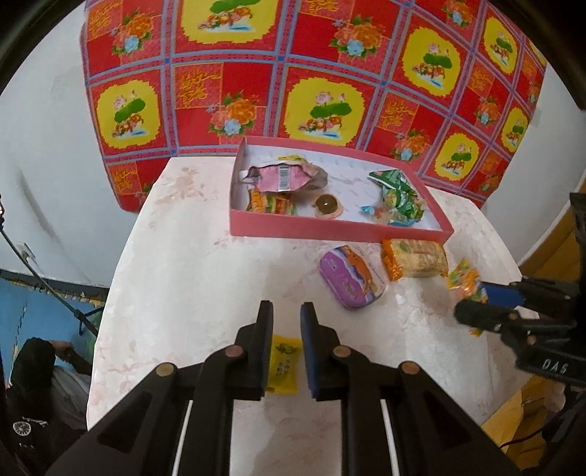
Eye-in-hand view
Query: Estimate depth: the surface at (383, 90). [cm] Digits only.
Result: 24.1
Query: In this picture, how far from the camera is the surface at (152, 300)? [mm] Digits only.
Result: 157
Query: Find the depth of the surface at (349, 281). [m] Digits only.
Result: 0.181
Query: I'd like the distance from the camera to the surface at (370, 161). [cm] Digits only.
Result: 33.8
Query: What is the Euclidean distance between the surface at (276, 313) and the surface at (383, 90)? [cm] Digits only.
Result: 32.7
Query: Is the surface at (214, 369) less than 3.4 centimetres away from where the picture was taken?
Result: no
